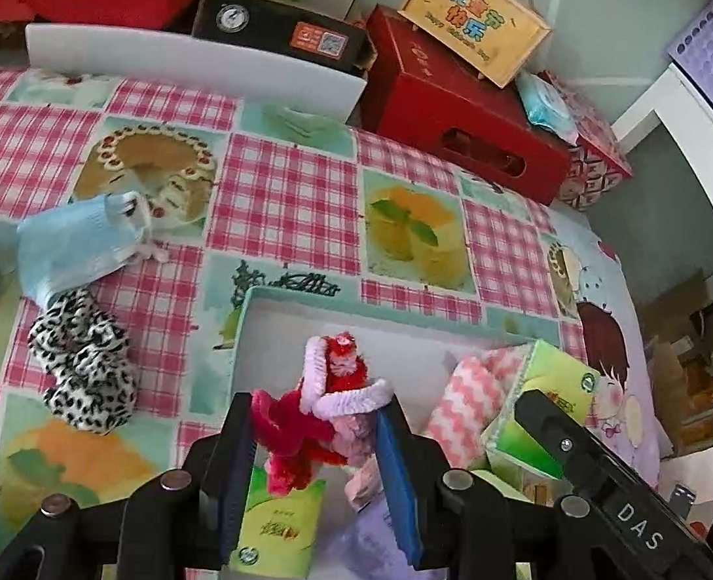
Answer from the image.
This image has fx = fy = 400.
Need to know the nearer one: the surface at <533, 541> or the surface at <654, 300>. the surface at <533, 541>
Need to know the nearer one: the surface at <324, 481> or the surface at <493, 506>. the surface at <493, 506>
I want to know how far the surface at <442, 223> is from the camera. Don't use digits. fifteen inches
